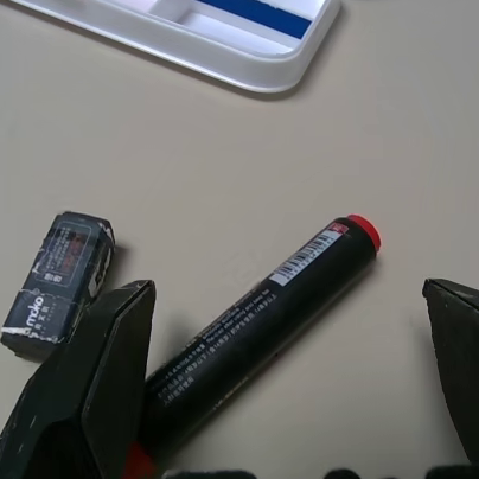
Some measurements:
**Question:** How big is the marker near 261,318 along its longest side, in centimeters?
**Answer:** Looks like 9.1 centimeters.

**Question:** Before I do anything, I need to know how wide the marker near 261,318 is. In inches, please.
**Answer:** About 0.7 inches, judging by the image.

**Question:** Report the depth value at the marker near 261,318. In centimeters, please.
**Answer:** Around 12.8 centimeters.

